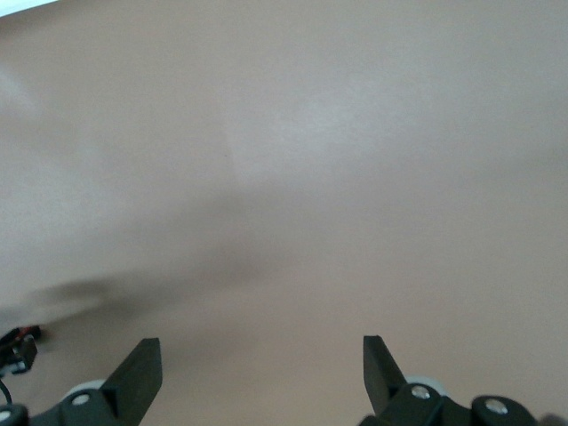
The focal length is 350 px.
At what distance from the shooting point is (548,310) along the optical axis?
0.617 meters

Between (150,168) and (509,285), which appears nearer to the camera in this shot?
(150,168)

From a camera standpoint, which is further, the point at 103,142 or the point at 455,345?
the point at 455,345

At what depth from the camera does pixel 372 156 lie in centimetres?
56.5

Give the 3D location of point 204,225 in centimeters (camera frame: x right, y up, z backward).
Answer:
(-13.3, -2.1, -57.3)

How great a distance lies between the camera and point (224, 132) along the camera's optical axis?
55.1 cm

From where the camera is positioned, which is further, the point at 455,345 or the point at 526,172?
the point at 455,345

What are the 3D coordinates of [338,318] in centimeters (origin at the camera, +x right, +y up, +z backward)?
(9.6, -18.7, -60.6)

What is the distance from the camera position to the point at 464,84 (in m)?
0.552

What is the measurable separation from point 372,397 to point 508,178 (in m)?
0.579

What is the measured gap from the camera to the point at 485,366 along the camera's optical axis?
2.065ft

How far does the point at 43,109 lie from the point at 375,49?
0.529m

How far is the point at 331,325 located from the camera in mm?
608

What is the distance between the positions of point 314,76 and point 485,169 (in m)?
0.327

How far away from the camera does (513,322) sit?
61.8cm

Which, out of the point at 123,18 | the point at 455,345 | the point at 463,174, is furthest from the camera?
the point at 455,345

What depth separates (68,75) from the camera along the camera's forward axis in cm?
52.8

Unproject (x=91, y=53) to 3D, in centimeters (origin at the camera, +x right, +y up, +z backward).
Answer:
(-29.6, 24.4, -52.5)

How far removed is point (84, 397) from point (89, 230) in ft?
1.740

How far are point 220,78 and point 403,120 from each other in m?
0.301

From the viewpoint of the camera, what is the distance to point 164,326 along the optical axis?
59.7 centimetres

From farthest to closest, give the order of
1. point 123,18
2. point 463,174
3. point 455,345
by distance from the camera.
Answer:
point 455,345 → point 463,174 → point 123,18

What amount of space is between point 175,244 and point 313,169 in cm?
26.1
